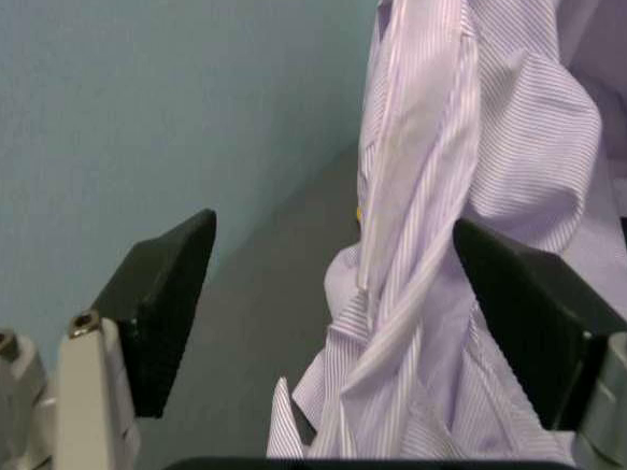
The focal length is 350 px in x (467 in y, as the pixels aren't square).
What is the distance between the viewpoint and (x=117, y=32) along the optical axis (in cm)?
40.7

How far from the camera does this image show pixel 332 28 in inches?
26.13

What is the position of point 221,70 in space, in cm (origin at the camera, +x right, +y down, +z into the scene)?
(-13.6, -18.1, 51.1)

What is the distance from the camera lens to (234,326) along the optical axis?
41.6 cm

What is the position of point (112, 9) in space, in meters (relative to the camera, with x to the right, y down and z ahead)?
(-0.234, -0.197, 0.400)

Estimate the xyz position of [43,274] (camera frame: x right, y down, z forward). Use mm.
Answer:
(-307, 34, 389)

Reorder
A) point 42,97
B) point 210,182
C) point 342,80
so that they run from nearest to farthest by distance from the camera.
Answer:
1. point 42,97
2. point 210,182
3. point 342,80

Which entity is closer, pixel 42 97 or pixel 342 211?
pixel 42 97

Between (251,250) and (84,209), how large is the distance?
0.750 ft

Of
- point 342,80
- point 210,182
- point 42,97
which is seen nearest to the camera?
point 42,97

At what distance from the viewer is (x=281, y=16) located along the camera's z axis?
1.884 feet

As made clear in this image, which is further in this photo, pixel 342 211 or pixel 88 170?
pixel 342 211

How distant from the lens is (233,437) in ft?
1.04

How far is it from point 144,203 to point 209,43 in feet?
0.62

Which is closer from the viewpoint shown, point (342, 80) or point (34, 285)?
point (34, 285)

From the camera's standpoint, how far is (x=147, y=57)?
435 millimetres

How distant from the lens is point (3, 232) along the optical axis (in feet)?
1.17

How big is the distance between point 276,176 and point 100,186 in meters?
0.28

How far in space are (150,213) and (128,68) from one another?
13.9cm

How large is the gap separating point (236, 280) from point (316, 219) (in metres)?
0.15

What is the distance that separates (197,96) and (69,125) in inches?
6.36

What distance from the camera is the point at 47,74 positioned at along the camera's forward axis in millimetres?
365

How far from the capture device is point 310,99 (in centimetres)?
64.9
